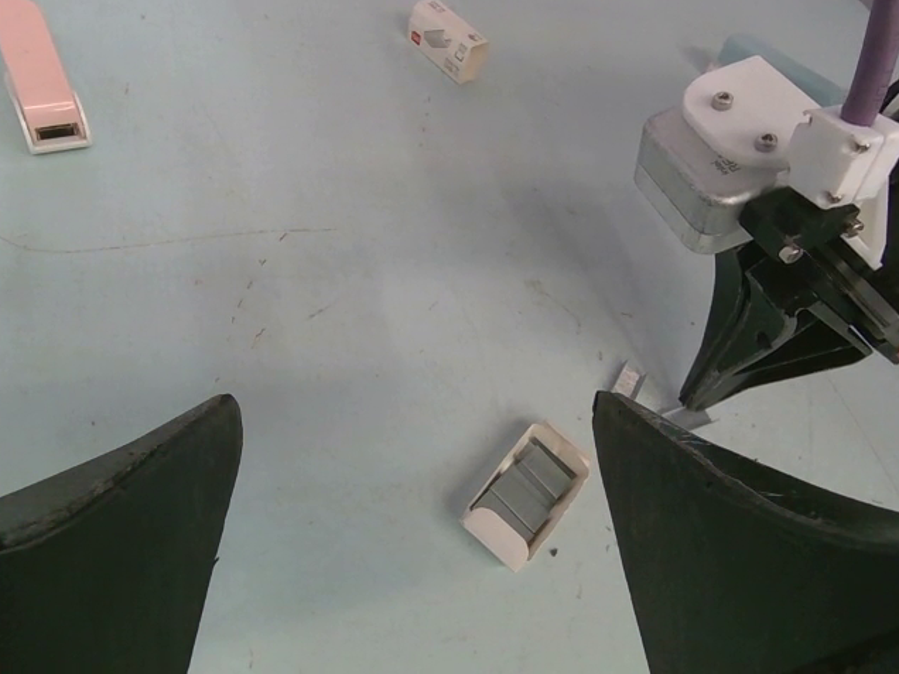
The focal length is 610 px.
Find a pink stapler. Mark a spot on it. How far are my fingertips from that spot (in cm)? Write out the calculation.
Where the fingertips would meet: at (416, 409), depth: about 14.9 cm
Pink stapler: at (47, 105), depth: about 27.3 cm
Forward = object depth - fingertip depth = 27.3 - 14.9 = 12.4 cm
Right of the fingertips: about -16.9 cm
Down from the fingertips: about -12.3 cm
Total distance = sqrt(forward^2 + right^2 + down^2) = sqrt(12.4^2 + (-16.9)^2 + (-12.3)^2) = 24.3 cm
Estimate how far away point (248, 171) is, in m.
0.322
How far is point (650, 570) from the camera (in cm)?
11.4
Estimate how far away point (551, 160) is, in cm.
39.7
